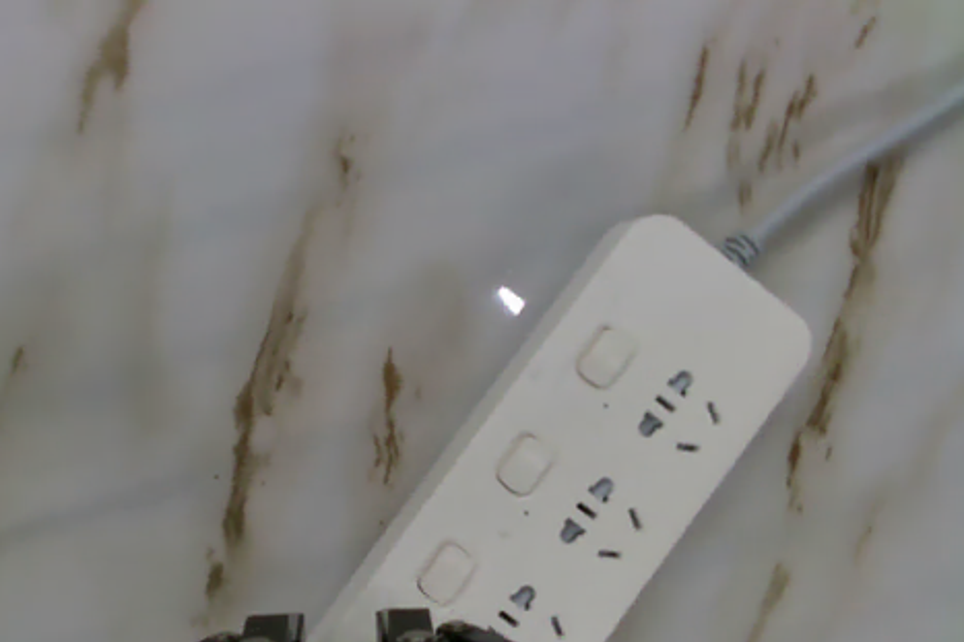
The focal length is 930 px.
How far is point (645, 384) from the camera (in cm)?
29.5
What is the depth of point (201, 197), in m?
0.307
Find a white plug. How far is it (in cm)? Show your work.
Pixel: (593, 453)
Edge pixels: (472, 416), (665, 557)
Size in the image = √((665 − 472)² + (557 − 416)²) = 239 px
Actual size ≈ 7.6 cm
Distance from the camera = focal length × actual size / size in the image = 930 × 7.6 / 239 = 29.6 cm
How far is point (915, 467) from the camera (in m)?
0.336
